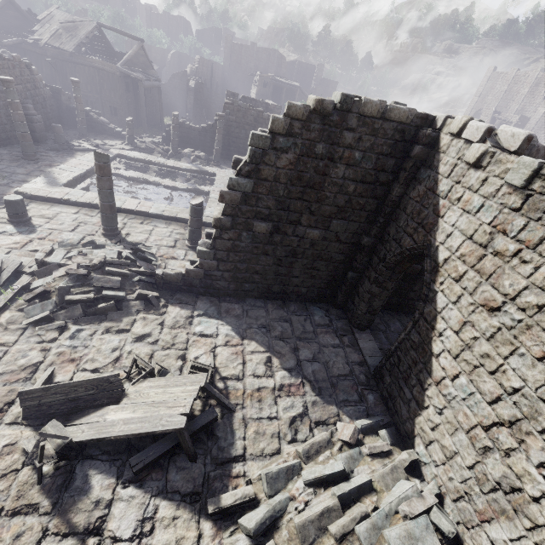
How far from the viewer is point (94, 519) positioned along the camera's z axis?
4.71 m

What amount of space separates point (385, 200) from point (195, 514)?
8985 millimetres

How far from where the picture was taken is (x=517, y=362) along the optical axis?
4.57 meters

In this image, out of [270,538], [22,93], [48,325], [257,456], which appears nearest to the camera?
[270,538]

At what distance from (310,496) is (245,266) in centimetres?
643

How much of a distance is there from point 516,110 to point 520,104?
1.15 m

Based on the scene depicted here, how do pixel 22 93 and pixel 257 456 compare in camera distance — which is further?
pixel 22 93

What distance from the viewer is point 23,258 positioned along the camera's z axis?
9117mm

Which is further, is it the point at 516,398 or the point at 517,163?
the point at 517,163

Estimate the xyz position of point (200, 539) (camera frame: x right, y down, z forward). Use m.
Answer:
(-1.28, 4.75, 4.85)

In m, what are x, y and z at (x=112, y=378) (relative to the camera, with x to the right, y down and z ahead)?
(-3.60, 2.39, 6.14)

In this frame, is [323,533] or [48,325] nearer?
[323,533]

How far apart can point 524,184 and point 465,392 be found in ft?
13.2

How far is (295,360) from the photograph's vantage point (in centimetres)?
841

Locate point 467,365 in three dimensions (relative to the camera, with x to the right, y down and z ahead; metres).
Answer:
(3.90, 1.87, 5.46)

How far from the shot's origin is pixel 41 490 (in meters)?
4.85

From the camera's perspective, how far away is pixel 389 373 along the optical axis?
306 inches

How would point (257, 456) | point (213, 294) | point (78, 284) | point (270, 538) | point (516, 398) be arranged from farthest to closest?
point (213, 294)
point (78, 284)
point (257, 456)
point (270, 538)
point (516, 398)

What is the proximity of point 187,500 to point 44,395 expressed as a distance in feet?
12.0

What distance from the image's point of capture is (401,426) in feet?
23.1

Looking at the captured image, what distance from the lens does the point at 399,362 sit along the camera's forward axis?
742 cm

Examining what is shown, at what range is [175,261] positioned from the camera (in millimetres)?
11188

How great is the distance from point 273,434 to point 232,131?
24785mm
